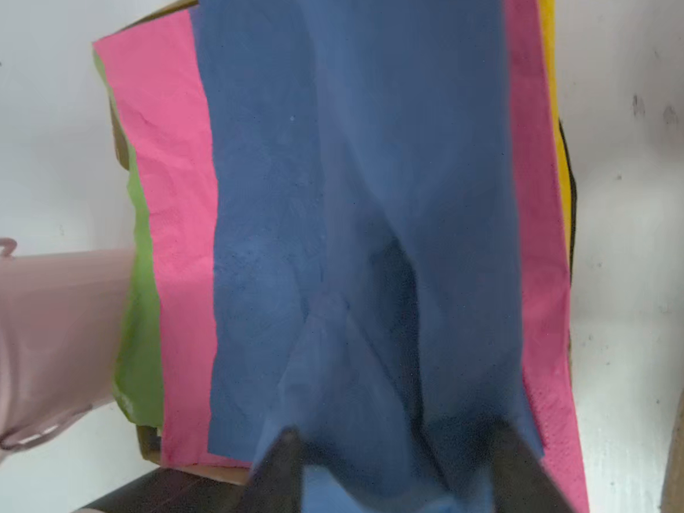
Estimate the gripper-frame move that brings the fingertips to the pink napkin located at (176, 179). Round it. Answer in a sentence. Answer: It's 9 cm left, 2 cm up and 11 cm forward in the gripper's frame.
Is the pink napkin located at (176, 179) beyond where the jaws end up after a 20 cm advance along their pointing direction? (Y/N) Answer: N
